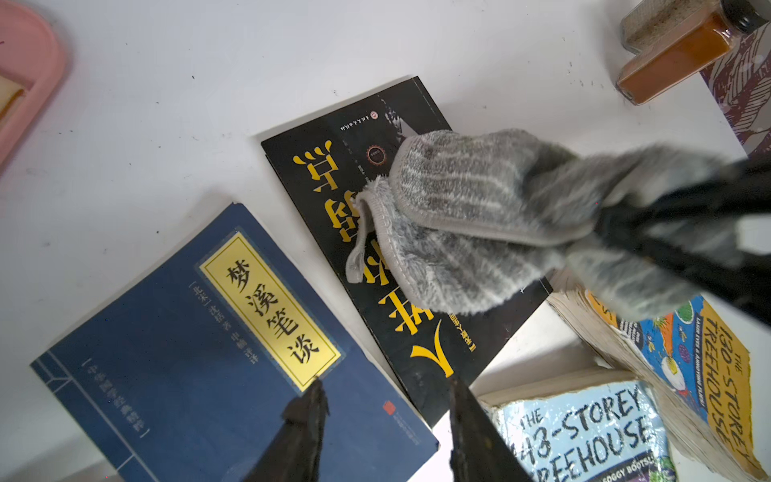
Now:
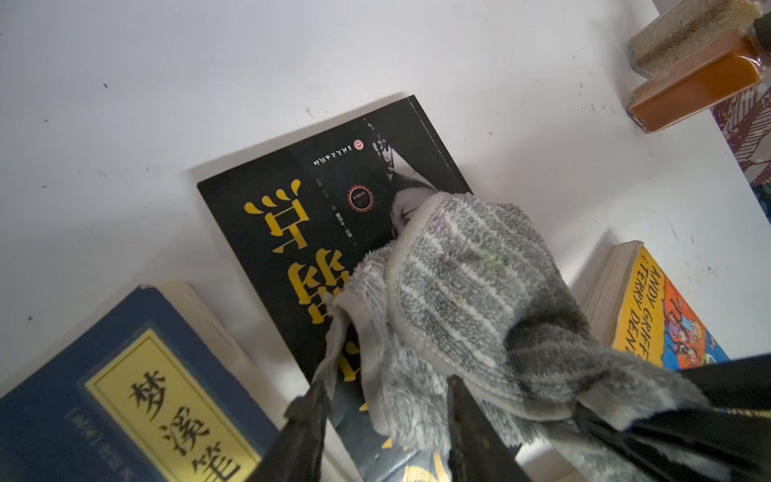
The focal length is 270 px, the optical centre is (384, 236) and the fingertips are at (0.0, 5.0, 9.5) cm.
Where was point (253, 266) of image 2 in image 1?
[299, 201]
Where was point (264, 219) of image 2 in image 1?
[307, 168]
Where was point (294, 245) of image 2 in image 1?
[328, 187]
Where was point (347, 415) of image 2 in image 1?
[369, 306]
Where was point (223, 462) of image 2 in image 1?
[287, 321]
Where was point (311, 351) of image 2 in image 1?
[342, 259]
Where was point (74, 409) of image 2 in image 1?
[193, 282]
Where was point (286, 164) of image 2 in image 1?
[321, 129]
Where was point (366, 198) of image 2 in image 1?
[381, 155]
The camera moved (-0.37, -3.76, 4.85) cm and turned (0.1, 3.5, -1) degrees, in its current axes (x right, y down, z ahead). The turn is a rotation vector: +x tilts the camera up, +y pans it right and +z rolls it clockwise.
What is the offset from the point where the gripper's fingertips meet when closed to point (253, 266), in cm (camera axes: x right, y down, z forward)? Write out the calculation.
Match in image 1: (299, 201)
Lens distortion: small
Without the rotation = (299, 201) rotated by (-0.1, -3.5, 1) degrees = (281, 199)
Shift in y = 199 − 266 = -67 px
Pixels from centre = 199 − 236 = -37 px
Depth = (focal length × move down − pixels from centre × move ahead) ÷ shift = (270 × (-3.76) − (-37) × 4.85) ÷ (-67) = (-1015.2 − (-179.45)) ÷ (-67) = -835.75 ÷ (-67) = 12.5 cm
Right of the camera = (x − centre x) × depth ÷ focal length = (253 − 384) × 12.5 ÷ 270 = -6.1 cm
Down from the camera = (y − centre y) × depth ÷ focal length = (266 − 236) × 12.5 ÷ 270 = 1.4 cm
Offset = (right, down, depth) − fingertips = (-6.1, 1.4, 12.5) − (0.0, 5.0, 9.5) = (-6.1, -3.6, 3.0) cm
Between the fingers? no
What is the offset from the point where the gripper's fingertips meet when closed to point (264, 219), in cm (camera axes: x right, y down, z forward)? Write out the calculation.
Match in image 1: (307, 168)
Lens distortion: small, but non-square pixels can throw off triangulation
Depth ≈ 13.8 cm
Right of the camera = (x − centre x) × depth ÷ focal length = (264 − 384) × 13.8 ÷ 270 = -6.1 cm
Down from the camera = (y − centre y) × depth ÷ focal length = (219 − 236) × 13.8 ÷ 270 = -0.9 cm
Offset = (right, down, depth) − fingertips = (-6.1, -0.9, 13.8) − (0.0, 5.0, 9.5) = (-6.1, -5.9, 4.3) cm
Between the fingers? no
